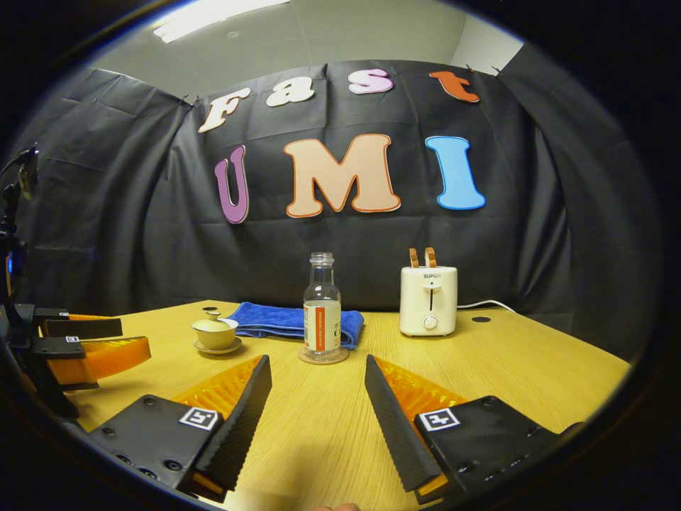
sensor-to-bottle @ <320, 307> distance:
34 cm.
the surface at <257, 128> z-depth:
76 cm.
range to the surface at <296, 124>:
72 cm.
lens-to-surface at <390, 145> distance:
65 cm.
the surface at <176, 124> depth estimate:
80 cm.
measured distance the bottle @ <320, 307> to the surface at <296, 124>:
78 cm.
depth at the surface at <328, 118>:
70 cm.
